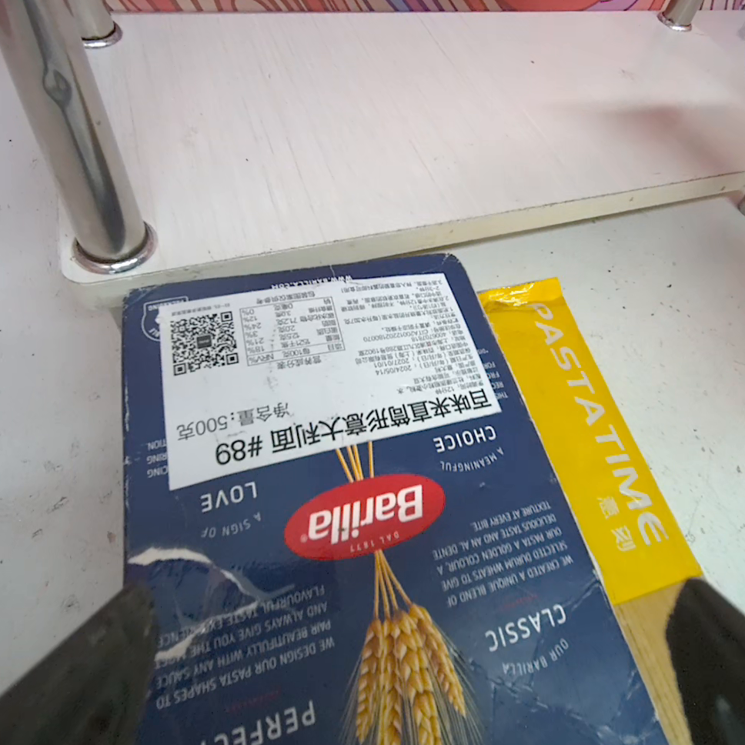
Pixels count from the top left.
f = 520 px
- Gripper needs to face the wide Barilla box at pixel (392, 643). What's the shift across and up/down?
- left: 0.00 meters, down: 0.05 meters
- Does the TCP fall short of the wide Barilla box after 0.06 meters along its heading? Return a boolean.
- false
